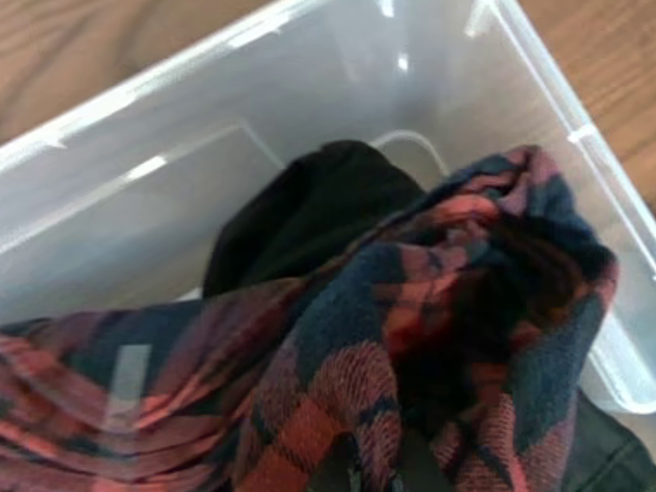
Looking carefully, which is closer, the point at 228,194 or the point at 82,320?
the point at 82,320

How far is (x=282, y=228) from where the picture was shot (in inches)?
10.33

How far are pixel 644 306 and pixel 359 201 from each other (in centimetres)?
12.3

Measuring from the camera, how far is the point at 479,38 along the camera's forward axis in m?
0.192

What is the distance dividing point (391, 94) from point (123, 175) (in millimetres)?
125

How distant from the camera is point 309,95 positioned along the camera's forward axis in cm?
23.3

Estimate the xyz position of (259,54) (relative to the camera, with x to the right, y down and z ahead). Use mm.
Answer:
(-23, -65, 193)

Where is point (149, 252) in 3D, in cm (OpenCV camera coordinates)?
(-9.2, 0.4, 29.6)

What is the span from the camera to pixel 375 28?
0.689 feet

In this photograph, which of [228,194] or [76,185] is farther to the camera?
[228,194]

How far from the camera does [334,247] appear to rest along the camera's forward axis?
0.242m

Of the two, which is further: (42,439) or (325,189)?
(325,189)

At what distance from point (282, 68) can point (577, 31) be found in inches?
7.92

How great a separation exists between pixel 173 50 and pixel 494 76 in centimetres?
21.2

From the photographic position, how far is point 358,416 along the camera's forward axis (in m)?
0.084

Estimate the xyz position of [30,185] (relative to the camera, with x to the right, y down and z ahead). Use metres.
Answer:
(-0.102, -0.021, 0.200)

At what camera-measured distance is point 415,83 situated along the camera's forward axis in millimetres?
250

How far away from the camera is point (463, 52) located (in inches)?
8.08

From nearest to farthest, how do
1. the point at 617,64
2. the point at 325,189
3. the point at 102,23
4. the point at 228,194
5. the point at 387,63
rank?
1. the point at 387,63
2. the point at 325,189
3. the point at 228,194
4. the point at 617,64
5. the point at 102,23

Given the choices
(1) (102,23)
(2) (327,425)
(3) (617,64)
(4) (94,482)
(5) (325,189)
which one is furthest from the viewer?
(1) (102,23)

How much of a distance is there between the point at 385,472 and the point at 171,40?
31.7 cm

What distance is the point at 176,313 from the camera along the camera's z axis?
21.0cm

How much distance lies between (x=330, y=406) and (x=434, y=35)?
0.166m
